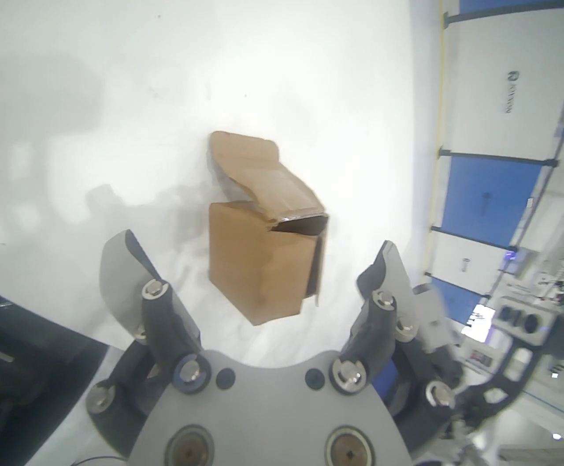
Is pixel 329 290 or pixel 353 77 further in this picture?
pixel 329 290

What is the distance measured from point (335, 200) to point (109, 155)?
11.24 inches

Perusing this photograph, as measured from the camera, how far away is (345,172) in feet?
1.063

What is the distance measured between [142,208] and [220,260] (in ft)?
0.247

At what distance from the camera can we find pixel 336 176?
0.312 m

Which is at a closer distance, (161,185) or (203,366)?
(203,366)

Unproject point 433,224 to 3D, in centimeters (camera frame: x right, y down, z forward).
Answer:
(267.6, -13.7, 344.0)

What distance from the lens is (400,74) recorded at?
0.346m

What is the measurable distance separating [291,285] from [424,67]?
106.63 inches

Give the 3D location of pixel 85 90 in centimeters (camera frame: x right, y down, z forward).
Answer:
(-11.4, -8.6, 11.8)

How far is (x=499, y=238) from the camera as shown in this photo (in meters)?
2.734

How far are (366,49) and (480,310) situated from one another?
212.90 inches

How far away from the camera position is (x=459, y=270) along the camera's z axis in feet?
11.798

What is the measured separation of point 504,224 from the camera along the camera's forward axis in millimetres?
2588

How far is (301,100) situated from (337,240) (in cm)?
22.8

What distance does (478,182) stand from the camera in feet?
8.336

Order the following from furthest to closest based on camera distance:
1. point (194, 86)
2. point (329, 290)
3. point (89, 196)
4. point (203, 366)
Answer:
point (329, 290), point (194, 86), point (89, 196), point (203, 366)

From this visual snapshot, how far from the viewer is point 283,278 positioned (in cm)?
16.1

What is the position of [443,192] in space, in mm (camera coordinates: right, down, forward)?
(2480, -590, 2984)

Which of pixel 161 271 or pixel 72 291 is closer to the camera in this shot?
pixel 72 291

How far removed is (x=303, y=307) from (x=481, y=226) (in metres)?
3.833

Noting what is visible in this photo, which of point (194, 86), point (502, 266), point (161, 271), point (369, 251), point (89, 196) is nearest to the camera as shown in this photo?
point (89, 196)

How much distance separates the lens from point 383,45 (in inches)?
11.51
